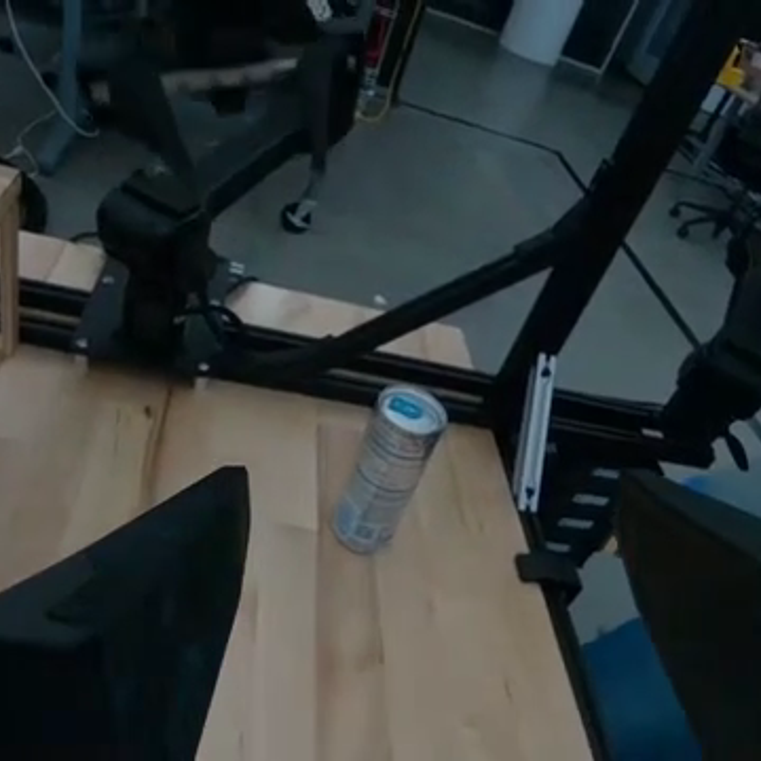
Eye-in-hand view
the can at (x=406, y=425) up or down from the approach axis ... down
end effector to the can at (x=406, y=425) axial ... 348 millimeters
